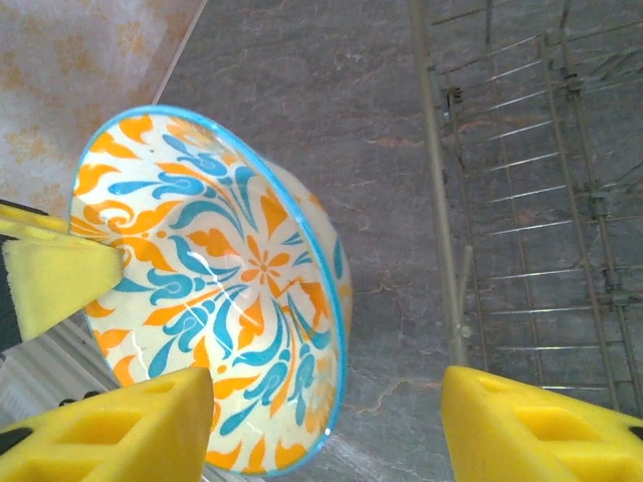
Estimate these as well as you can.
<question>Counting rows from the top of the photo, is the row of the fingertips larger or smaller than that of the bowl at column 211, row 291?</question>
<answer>larger</answer>
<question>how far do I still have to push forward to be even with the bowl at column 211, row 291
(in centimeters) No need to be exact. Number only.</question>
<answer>8</answer>
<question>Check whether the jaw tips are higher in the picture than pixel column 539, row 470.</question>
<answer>yes</answer>
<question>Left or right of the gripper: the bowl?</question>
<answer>left</answer>
